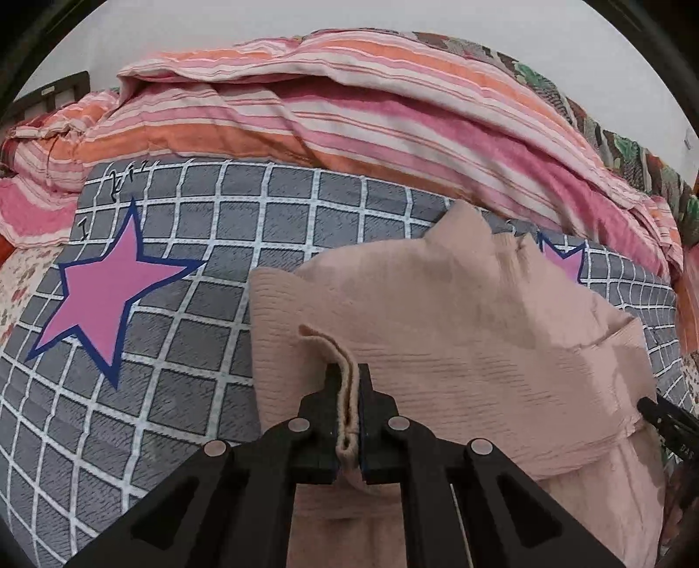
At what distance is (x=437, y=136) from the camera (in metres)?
0.208

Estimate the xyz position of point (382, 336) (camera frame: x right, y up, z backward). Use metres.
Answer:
(0.021, -0.019, -0.153)

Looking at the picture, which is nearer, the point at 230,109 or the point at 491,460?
the point at 491,460

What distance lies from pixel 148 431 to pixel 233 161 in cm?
21.8

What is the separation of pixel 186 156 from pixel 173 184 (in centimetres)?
4.7

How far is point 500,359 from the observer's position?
0.512 ft

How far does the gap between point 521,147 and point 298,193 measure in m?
0.236

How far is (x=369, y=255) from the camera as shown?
19.8 centimetres

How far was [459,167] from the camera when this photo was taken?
22.1 cm

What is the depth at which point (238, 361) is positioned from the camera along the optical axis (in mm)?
144

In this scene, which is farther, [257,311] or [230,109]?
[230,109]

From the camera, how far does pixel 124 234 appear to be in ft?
0.626

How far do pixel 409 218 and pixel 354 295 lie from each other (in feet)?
0.308

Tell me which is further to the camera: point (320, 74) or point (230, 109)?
point (230, 109)

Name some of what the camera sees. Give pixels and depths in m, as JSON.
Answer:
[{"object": "pink garment", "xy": [459, 331], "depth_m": 0.169}, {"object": "grey checked bedspread", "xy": [271, 209], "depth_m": 0.203}]

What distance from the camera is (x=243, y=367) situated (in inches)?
5.58

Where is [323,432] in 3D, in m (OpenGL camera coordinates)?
(-0.007, -0.039, -0.076)

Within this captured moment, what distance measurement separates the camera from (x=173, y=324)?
15.0cm
